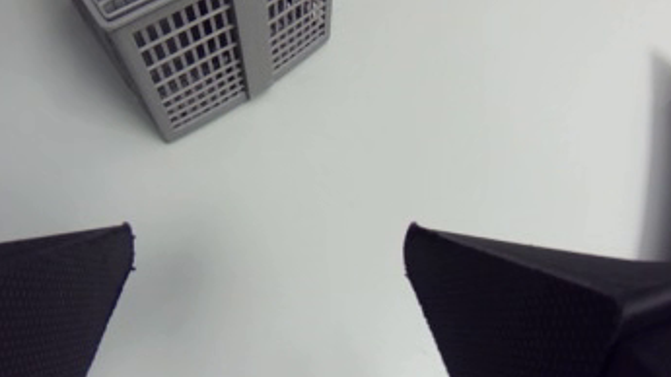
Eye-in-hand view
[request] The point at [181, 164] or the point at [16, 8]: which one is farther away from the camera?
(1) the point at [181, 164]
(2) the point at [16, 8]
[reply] (2)
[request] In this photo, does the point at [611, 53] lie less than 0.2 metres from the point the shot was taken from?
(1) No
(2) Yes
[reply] (1)
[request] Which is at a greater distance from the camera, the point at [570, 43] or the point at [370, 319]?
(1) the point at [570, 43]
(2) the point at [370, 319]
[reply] (1)
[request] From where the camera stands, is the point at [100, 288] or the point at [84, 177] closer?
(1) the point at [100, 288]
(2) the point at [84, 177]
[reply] (1)
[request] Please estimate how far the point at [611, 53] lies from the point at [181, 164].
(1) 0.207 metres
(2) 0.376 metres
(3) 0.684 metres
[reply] (2)
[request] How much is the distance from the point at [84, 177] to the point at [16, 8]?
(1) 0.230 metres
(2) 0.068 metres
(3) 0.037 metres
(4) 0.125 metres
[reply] (1)
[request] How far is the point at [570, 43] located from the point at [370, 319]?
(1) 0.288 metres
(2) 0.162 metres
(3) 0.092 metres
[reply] (1)
